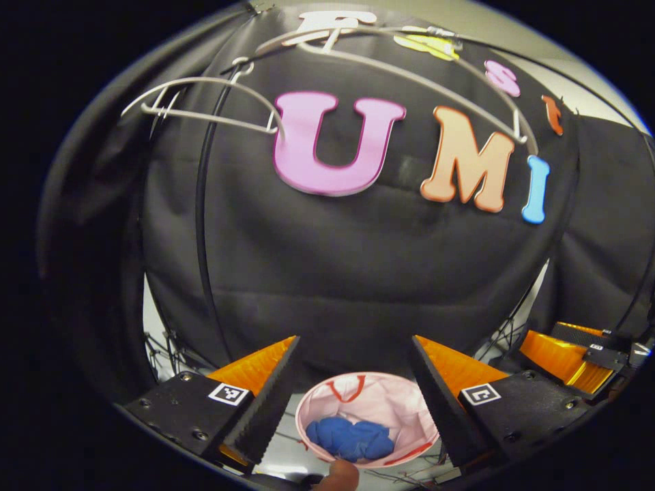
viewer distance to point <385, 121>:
432 millimetres
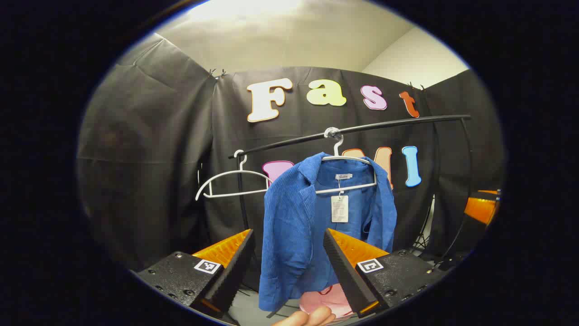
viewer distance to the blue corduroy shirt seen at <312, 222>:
257 millimetres
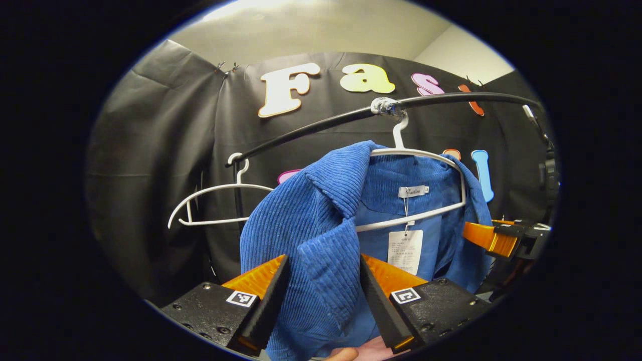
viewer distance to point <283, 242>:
137 millimetres
